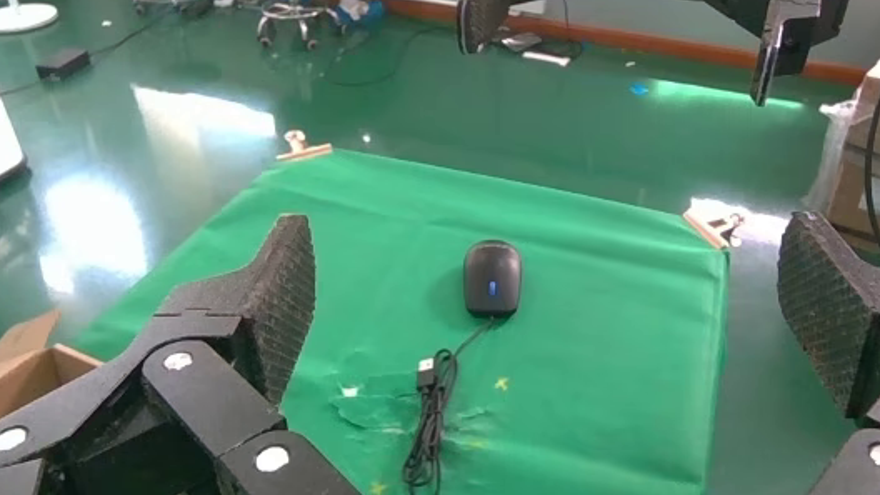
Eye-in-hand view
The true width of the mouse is 58 mm.
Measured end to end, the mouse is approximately 83 mm.
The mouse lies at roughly 746 mm from the camera.
